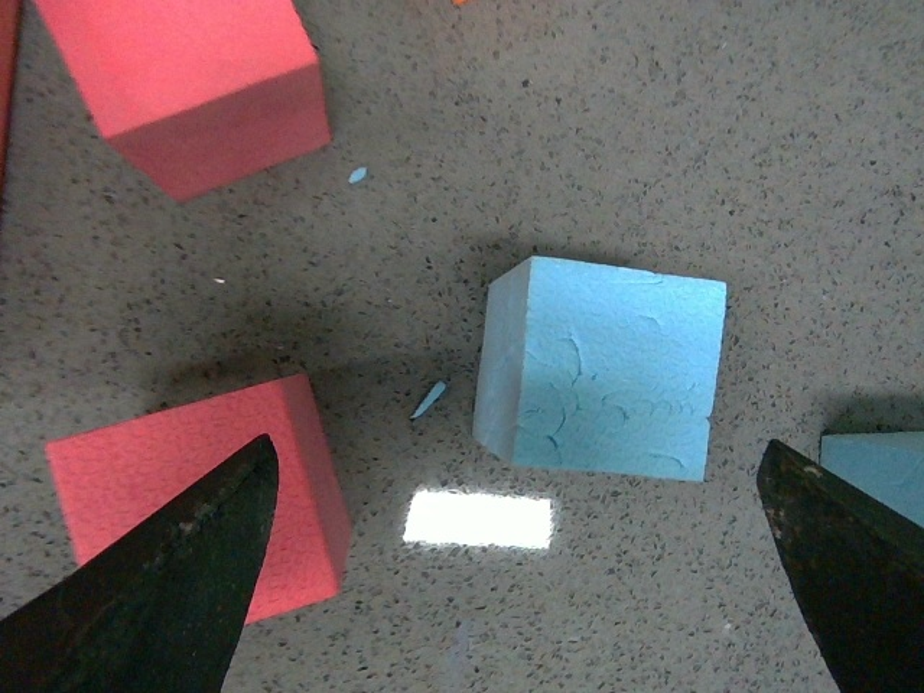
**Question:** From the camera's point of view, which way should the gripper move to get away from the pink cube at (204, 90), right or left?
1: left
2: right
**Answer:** 2

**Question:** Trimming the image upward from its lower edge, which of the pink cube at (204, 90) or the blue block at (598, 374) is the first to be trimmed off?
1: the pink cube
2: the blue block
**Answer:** 2

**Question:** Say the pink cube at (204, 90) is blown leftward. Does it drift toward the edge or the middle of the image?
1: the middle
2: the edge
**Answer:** 2

